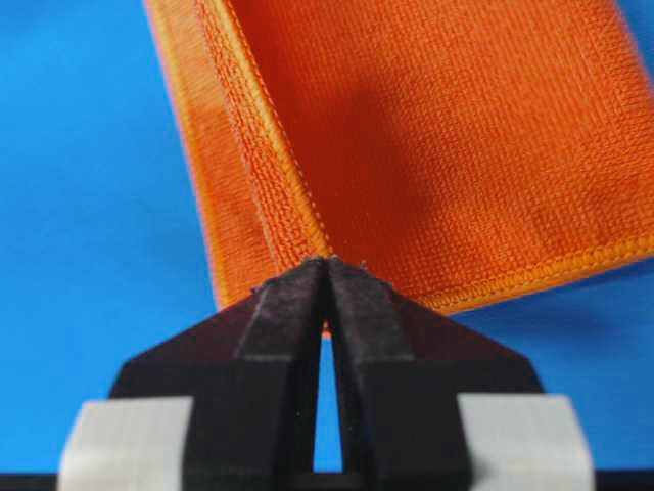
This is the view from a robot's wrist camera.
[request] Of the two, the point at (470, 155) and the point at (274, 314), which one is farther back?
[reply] The point at (470, 155)
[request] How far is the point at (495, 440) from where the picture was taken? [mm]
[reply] 76mm
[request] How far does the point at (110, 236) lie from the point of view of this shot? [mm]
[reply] 235mm
